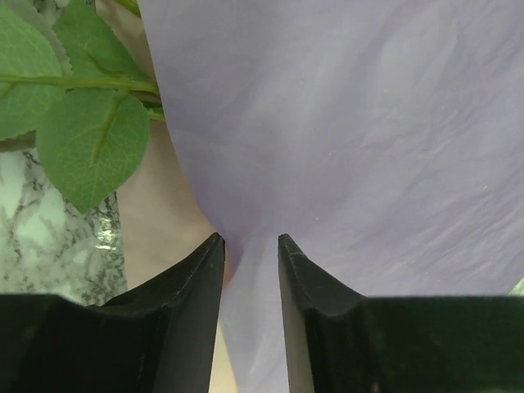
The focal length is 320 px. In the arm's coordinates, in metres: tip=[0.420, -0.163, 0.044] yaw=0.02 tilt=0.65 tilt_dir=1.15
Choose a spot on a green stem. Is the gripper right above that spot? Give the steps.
Green stem: at (102, 82)
Going straight down, the gripper lands at: (241, 227)
Offset right in the image ≈ -0.050 m
Offset up in the image ≈ 0.067 m
Image right, in the arm's axes = (cos(yaw), sin(yaw)) = (cos(0.02), sin(0.02)) = (1.000, 0.020)
Image up, in the arm's axes = (-sin(yaw), cos(yaw)) = (-0.020, 1.000)
Move = offset right × image right + offset up × image up = -0.050 × (1.000, 0.020) + 0.067 × (-0.020, 1.000) = (-0.051, 0.066) m
New position = tip + move = (0.420, -0.163) + (-0.051, 0.066) = (0.369, -0.097) m
Distance to move = √((-0.051)² + 0.066²) = 0.083 m
Lined up (within 0.02 m)? 0.083 ≥ 0.02, so no
